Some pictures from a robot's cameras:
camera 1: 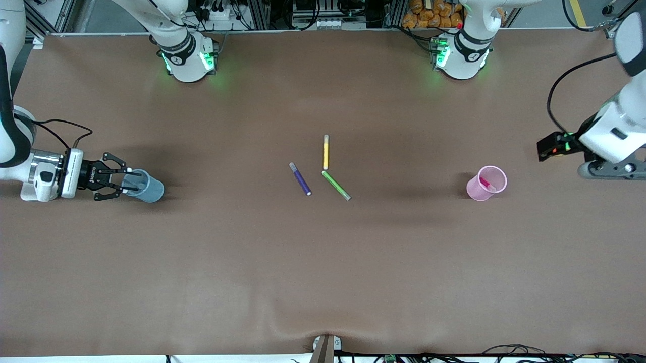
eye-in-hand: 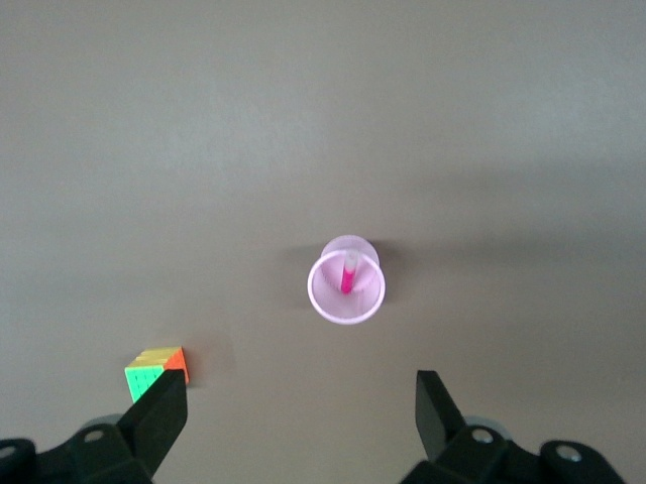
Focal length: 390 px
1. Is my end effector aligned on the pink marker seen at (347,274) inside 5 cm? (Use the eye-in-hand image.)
Yes
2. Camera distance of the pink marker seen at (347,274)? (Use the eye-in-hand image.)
47.3 cm, roughly.
